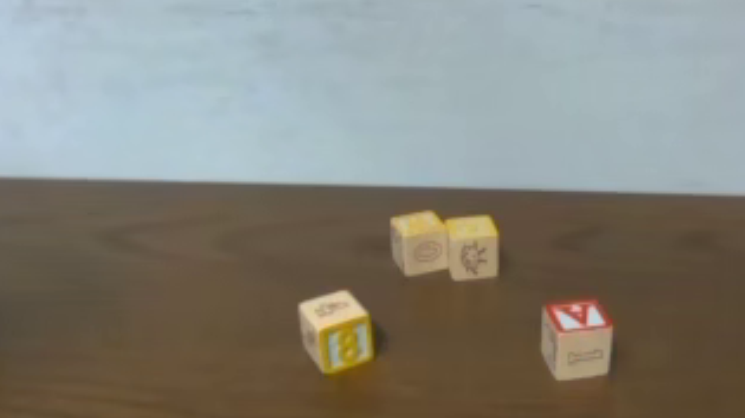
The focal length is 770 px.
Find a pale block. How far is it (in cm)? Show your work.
Pixel: (332, 315)
Edge pixels: (328, 296), (346, 370)
Size in the image = √((346 - 328)² + (370 - 296)²) = 76 px
True size ≈ 4.0 cm
Depth = focal length · true size / size in the image = 770 · 4.0 / 76 = 40.5 cm
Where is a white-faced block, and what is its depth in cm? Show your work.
Pixel: (573, 319)
Edge pixels: (577, 301), (577, 376)
Size in the image = 376 - 301 = 75 px
True size ≈ 3.9 cm
Depth = focal length · true size / size in the image = 770 · 3.9 / 75 = 40.0 cm
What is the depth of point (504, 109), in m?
0.573
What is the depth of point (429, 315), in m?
0.454
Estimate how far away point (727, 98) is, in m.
0.546
